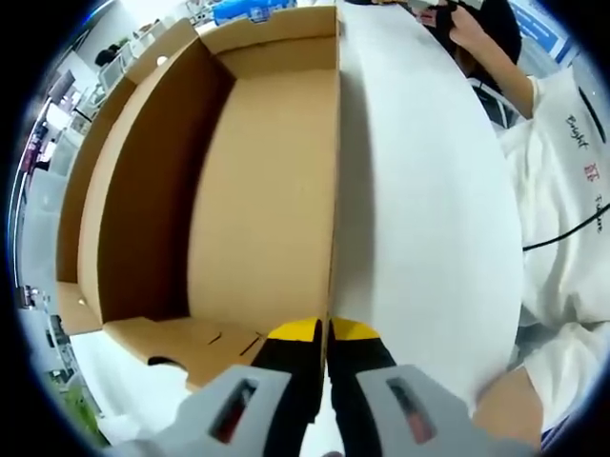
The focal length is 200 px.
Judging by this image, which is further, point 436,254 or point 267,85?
point 267,85

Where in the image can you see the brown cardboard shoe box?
(143, 208)

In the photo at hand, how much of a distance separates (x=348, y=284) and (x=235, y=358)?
0.316 feet

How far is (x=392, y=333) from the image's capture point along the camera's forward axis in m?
0.140

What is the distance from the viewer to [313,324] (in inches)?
3.66

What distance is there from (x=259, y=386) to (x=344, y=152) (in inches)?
6.77

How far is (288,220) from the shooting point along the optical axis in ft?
0.498

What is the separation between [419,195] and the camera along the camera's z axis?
15.6cm

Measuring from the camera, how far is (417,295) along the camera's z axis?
14.3 centimetres

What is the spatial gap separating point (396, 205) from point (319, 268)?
8.0 cm

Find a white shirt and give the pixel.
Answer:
(563, 208)

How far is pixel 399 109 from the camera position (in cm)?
17.1

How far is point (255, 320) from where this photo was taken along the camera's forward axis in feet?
0.473

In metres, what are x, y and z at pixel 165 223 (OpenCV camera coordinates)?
(-0.136, -0.007, 0.140)

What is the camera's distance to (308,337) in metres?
0.081

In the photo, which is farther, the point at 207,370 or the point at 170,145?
the point at 170,145

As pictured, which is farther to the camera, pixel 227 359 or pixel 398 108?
pixel 398 108

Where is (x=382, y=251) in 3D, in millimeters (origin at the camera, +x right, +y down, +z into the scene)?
(49, 16, 151)

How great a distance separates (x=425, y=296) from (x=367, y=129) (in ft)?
0.515
